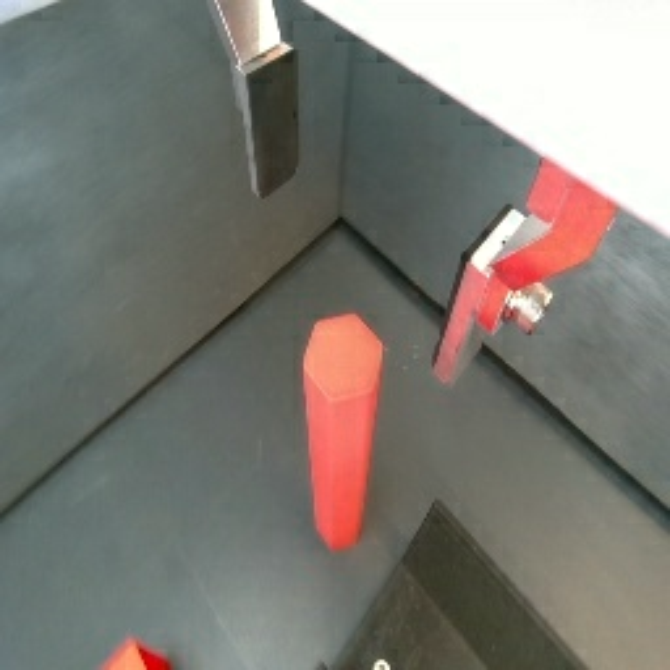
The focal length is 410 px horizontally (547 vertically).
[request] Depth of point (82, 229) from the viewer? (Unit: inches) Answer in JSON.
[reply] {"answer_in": 11.7}
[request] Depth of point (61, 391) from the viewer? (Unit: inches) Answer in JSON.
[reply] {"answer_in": 11.6}
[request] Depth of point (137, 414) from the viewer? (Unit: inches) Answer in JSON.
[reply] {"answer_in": 12.6}
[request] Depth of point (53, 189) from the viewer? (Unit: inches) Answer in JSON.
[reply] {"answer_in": 11.3}
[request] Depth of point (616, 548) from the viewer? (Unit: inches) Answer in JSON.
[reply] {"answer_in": 10.7}
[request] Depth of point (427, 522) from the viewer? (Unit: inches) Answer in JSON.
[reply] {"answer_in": 9.9}
